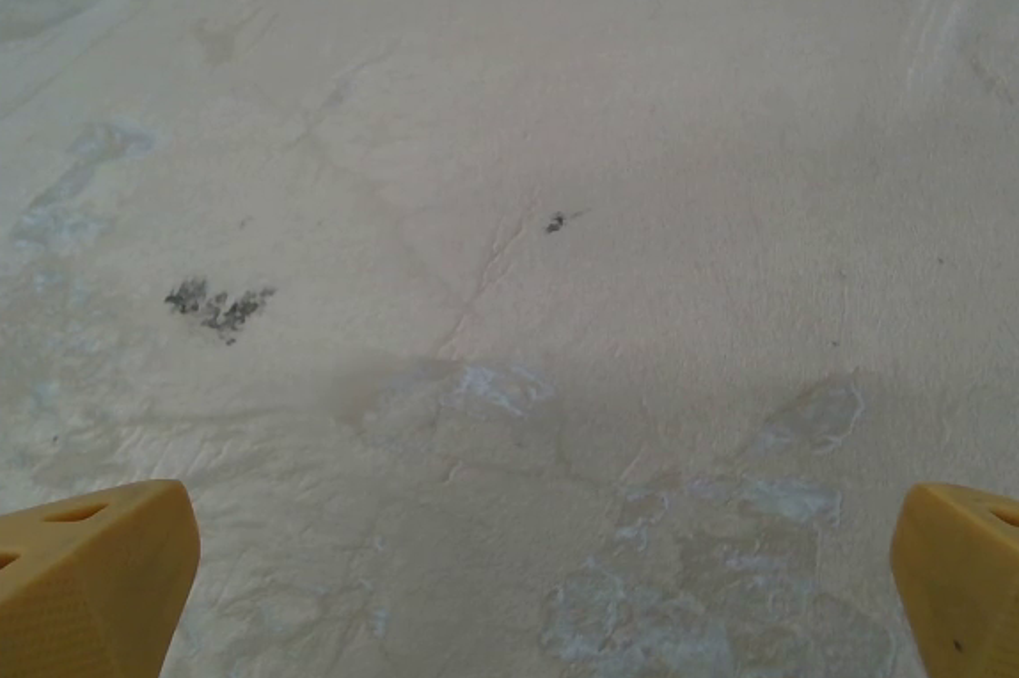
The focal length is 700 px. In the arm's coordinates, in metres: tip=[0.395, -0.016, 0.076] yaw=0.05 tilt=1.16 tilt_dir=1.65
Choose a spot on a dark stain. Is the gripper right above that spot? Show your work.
Dark stain: pixel (219, 306)
Where the gripper would land: (574, 636)
Error right in the picture: about -0.098 m
Error up in the picture: about 0.086 m
Picture right, in the arm's axes = (cos(yaw), sin(yaw)) = (cos(0.05), sin(0.05)) = (0.999, 0.050)
Picture up, in the arm's axes = (-sin(yaw), cos(yaw)) = (-0.050, 0.999)
Move = error right * picture right + error up * picture up = -0.098 * (0.999, 0.050) + 0.086 * (-0.050, 0.999) = (-0.102, 0.081) m
Goal = tip + move = (0.395, -0.016) + (-0.102, 0.081) = (0.293, 0.065) m
Length of the move = sqrt((-0.102)^2 + 0.081^2) = 0.130 m
Lined up (within 0.02 m)? 0.130 >= 0.02, so no
